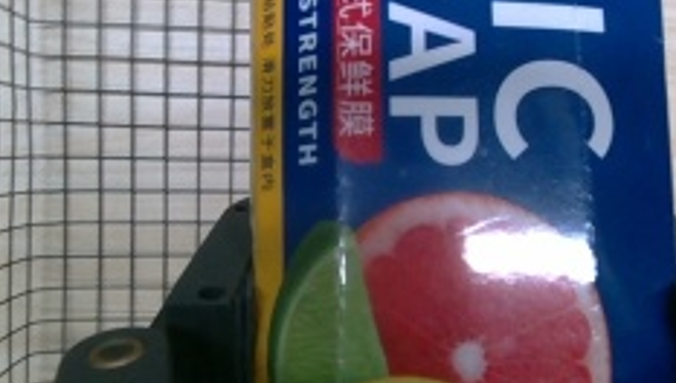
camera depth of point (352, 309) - 7.2 cm
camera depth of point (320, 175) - 7.5 cm
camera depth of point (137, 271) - 26.0 cm
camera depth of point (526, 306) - 7.3 cm
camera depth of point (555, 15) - 7.8 cm
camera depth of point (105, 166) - 25.6 cm
